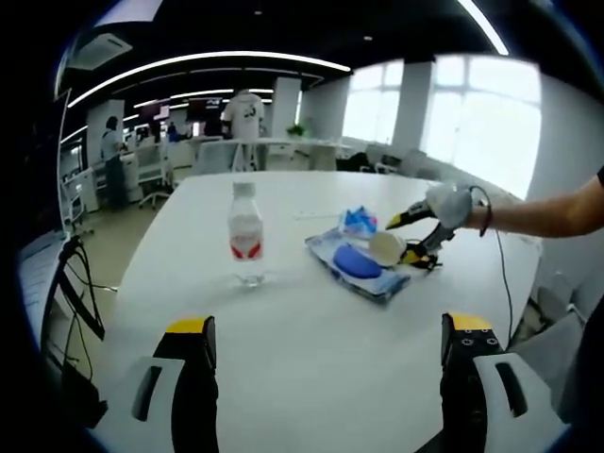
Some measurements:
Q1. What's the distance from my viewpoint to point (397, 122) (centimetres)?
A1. Roughly 277.1 centimetres from the viewpoint.

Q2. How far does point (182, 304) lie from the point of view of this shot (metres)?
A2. The camera is 0.255 metres from point (182, 304).

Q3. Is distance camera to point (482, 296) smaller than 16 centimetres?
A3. no

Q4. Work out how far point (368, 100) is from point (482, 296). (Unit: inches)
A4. Roughly 162.4 inches in a straight line.

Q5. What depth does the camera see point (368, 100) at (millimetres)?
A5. 3316 millimetres.

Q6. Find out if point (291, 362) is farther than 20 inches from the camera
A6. no

